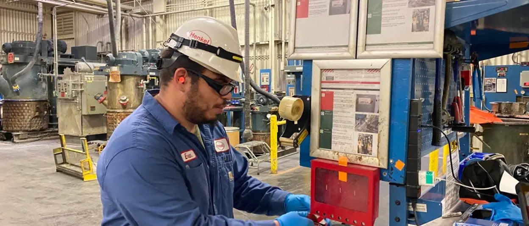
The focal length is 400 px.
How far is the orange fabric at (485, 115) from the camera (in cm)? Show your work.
Edge pixels: (469, 119), (502, 120)
Physical span ≈ 23.0 cm
Span in the image = √((502 - 469)² + (120 - 119)²) = 33 px
Distance = focal length × physical span / span in the image = 400 × 23.0 / 33 = 278.8 cm
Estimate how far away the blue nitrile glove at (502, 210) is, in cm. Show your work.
Edge pixels: (481, 205), (520, 210)
Physical span ≈ 18.9 cm
Span in the image = √((520 - 481)² + (210 - 205)²) = 39 px
Distance = focal length × physical span / span in the image = 400 × 18.9 / 39 = 193.8 cm
